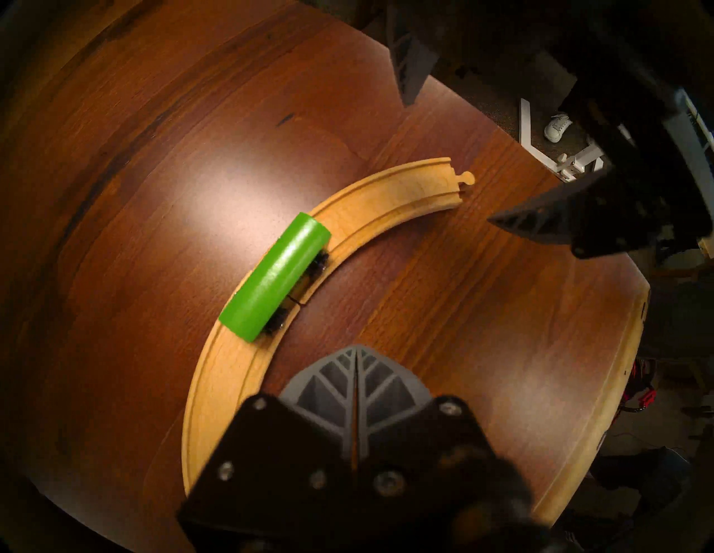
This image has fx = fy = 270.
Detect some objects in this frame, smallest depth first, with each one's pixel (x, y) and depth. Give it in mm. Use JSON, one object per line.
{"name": "green toy train car", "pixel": [255, 308], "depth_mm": 143}
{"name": "wooden toy train track", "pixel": [234, 359], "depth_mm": 158}
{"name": "white shoe", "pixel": [554, 131], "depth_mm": 1210}

